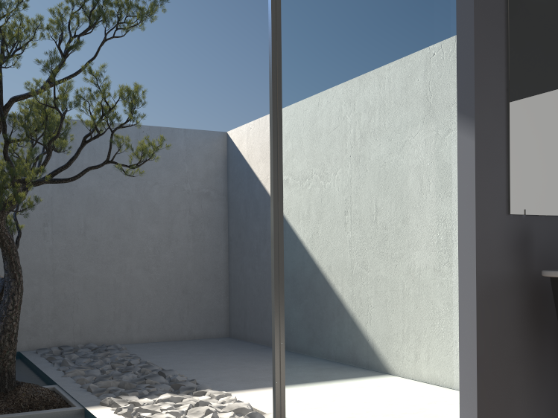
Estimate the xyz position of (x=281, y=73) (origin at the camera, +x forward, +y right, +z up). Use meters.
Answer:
(2.52, 0.01, 0.50)

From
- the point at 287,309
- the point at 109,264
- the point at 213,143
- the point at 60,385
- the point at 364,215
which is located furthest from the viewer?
the point at 213,143

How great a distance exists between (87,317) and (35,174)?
3.98 m

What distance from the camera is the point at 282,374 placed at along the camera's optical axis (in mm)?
2411

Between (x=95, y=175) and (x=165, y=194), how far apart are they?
3.03 ft

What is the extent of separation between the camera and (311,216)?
2.54 m

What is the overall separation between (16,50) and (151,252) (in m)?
4.08

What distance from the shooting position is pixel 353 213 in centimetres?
263

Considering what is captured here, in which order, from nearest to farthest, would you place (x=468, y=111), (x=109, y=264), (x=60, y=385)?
(x=468, y=111) → (x=60, y=385) → (x=109, y=264)

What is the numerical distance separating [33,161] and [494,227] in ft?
11.8

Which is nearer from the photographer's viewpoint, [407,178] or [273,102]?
[273,102]

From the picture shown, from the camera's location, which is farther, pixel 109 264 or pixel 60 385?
pixel 109 264

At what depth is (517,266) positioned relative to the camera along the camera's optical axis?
2898mm

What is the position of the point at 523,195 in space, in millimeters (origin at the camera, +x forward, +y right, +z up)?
(2924, 1049, 55)

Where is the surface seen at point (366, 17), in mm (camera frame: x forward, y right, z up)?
(2730, 347, 759)

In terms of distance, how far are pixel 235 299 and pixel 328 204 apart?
6149 millimetres

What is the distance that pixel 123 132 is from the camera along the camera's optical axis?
8.21 meters

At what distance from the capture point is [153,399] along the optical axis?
468 cm

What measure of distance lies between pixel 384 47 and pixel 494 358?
53.9 inches

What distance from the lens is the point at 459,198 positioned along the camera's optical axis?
113 inches

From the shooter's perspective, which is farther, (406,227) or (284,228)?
(406,227)

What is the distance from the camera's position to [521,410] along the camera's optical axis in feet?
9.38

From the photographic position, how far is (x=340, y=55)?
2655mm
